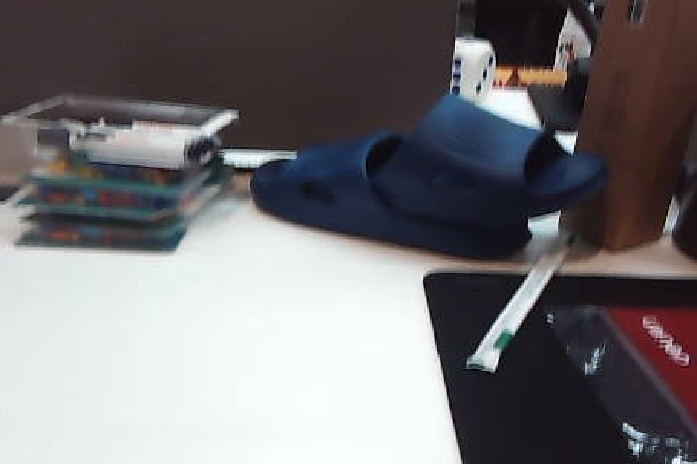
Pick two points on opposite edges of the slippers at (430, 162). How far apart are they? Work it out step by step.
Actual size: about 12.6 cm
Edges: (414, 247), (444, 95)
Size in pixels = sqrt((444 - 414)^2 + (247 - 95)^2) = 155 px
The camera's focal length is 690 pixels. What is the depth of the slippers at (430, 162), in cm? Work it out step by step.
Distance from the camera = focal length * actual size / size in pixels = 690 * 12.6 / 155 = 56.1 cm
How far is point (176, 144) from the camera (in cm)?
58.9
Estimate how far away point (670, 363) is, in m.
0.434
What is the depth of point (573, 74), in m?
1.067
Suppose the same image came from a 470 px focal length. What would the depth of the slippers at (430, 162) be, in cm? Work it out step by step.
Distance from the camera = focal length * actual size / size in pixels = 470 * 12.6 / 155 = 38.2 cm
